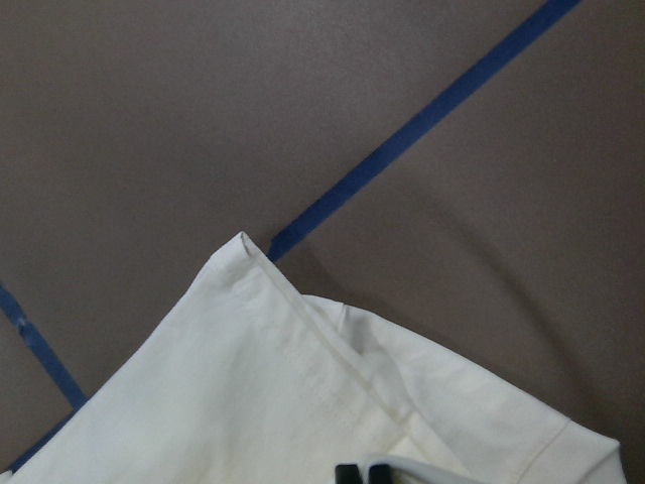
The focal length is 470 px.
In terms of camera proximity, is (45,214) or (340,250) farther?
(45,214)

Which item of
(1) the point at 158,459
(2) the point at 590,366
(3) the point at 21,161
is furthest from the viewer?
(3) the point at 21,161

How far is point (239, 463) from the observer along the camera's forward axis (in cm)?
22.8

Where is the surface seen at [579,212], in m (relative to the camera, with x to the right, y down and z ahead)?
(0.115, -0.013, 0.209)

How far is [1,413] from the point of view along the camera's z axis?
25.3 cm

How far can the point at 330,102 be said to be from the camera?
22.8 cm

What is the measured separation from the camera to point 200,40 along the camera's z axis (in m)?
0.240

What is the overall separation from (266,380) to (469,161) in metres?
0.142

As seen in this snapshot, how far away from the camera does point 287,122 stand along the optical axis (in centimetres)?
23.1

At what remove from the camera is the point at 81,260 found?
0.248m

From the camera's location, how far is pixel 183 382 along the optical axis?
0.234 m

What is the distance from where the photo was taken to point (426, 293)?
21.8cm

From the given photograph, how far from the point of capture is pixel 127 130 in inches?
9.65

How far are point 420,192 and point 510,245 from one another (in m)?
0.047

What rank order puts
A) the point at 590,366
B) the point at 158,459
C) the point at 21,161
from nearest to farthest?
the point at 590,366
the point at 158,459
the point at 21,161

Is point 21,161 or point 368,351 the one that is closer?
point 368,351

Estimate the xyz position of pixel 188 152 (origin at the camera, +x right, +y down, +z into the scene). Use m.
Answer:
(-0.069, -0.045, 0.239)

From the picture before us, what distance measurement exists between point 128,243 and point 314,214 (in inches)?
3.93

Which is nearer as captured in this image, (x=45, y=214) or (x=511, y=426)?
(x=511, y=426)

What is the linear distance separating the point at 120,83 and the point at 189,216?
3.21 inches

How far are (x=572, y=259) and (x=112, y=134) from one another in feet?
0.773

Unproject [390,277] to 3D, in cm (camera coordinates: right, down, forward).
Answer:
(3.2, 1.8, 22.1)

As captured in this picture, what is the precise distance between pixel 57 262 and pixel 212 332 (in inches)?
3.74
